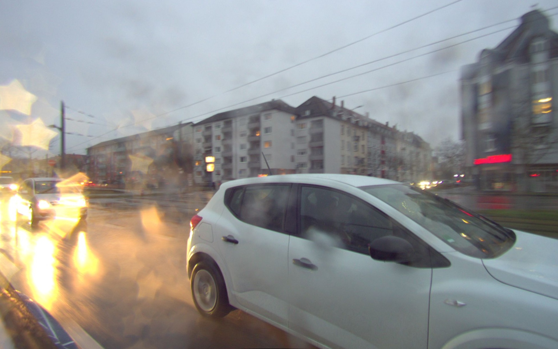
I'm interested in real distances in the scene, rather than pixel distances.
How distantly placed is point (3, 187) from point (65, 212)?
27048 millimetres

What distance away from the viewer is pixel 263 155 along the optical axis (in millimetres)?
57774

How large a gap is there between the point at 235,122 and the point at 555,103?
5026 centimetres

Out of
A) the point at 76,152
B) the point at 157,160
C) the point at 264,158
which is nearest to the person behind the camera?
the point at 76,152

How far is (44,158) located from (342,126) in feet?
171

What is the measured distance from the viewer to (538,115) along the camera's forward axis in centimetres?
3055

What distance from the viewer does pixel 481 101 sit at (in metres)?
34.7

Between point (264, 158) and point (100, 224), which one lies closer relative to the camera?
point (100, 224)

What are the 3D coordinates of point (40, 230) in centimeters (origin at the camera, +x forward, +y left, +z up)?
(1057, 853, -201)

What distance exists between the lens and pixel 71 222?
10653 mm

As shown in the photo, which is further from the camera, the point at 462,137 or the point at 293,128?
the point at 293,128

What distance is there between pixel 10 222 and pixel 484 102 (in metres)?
43.0

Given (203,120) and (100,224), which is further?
(203,120)

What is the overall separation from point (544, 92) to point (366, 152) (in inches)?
1703

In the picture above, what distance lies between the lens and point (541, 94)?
30.5m

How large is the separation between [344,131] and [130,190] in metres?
43.6

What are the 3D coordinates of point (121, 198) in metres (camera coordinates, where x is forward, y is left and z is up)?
(26.64, 14.08, -2.26)

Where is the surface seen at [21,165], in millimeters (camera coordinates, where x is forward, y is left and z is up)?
(25939, 22637, 732)

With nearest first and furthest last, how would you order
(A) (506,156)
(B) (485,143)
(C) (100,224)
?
(C) (100,224), (A) (506,156), (B) (485,143)

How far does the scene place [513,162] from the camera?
31.3 m

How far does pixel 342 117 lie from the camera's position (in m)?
64.4

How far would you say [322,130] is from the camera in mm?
56839

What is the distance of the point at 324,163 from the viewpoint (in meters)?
56.8
